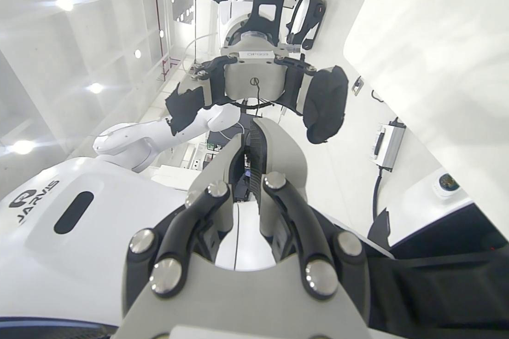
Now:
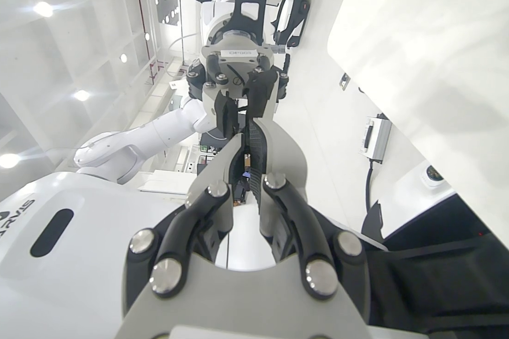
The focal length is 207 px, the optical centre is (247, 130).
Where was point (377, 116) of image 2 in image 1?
[390, 123]
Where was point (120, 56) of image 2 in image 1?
[134, 52]
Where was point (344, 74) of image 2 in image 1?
[358, 79]
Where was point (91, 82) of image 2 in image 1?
[106, 75]
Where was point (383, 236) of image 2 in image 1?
[390, 244]
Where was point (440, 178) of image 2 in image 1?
[455, 187]
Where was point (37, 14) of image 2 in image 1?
[58, 7]
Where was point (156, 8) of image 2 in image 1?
[172, 6]
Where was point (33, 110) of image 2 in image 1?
[50, 100]
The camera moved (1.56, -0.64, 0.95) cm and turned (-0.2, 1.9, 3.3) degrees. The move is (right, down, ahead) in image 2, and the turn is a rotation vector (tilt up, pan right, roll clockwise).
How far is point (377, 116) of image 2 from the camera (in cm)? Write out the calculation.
Match in image 1: (390, 123)
Lens distortion: small
Corrected for the turn = (390, 123) rotated by (0.2, -1.9, -3.3) degrees = (379, 115)
Disparity in x = 379 - 377 = 2 px, too small to triangulate
Estimated depth ~ 124.6 cm
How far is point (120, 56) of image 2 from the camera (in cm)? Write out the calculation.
Match in image 1: (134, 52)
Lens distortion: small
Corrected for the turn = (134, 52) rotated by (0.2, -1.9, -3.3) degrees = (120, 57)
Disparity in y = 57 - 56 = 1 px, too small to triangulate
Estimated depth ~ 613.8 cm
